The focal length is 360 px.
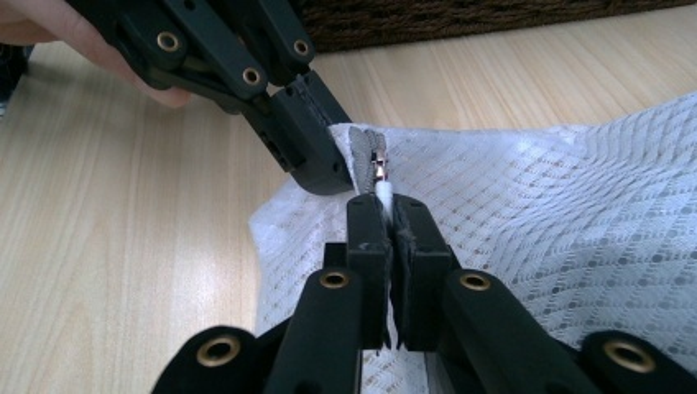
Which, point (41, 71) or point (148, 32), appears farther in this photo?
point (41, 71)

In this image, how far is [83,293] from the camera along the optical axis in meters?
0.152

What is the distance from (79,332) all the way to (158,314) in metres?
0.031

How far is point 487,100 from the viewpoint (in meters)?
0.211

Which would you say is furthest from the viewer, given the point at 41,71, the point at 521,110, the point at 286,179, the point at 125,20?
the point at 41,71

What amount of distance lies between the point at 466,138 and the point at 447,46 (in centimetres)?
8.8

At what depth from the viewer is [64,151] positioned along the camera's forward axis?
19.5cm

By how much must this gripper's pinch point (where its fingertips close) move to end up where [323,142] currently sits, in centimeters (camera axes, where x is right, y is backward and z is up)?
(-1.7, -0.5, 2.5)

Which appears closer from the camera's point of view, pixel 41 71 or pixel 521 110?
pixel 521 110

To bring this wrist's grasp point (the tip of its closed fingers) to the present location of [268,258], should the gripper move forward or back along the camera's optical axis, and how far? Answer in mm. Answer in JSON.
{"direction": "forward", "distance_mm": 47}

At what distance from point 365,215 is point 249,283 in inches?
3.42

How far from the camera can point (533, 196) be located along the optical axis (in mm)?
170

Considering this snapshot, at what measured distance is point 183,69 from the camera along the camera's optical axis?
0.366 feet

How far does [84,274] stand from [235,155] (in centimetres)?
8.7

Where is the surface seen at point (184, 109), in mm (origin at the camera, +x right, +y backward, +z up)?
(-97, -211, 52)

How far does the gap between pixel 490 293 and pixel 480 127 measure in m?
0.154

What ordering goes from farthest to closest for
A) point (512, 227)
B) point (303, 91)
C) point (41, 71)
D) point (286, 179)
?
point (41, 71) > point (286, 179) > point (512, 227) > point (303, 91)

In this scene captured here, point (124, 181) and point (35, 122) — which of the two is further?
point (35, 122)

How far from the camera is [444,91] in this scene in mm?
216

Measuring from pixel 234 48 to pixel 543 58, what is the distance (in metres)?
0.207

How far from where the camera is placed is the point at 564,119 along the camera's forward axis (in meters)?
0.202

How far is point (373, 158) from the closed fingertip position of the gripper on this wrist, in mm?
21

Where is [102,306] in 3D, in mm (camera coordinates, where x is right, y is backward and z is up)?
(-103, -149, -46)

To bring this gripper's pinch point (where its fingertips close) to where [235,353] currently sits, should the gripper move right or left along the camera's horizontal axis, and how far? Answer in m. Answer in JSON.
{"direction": "left", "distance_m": 0.026}

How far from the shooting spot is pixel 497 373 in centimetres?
4.9

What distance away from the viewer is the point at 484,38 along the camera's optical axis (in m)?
0.244

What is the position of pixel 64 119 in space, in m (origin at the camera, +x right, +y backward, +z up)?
(-0.166, -0.208, 0.046)
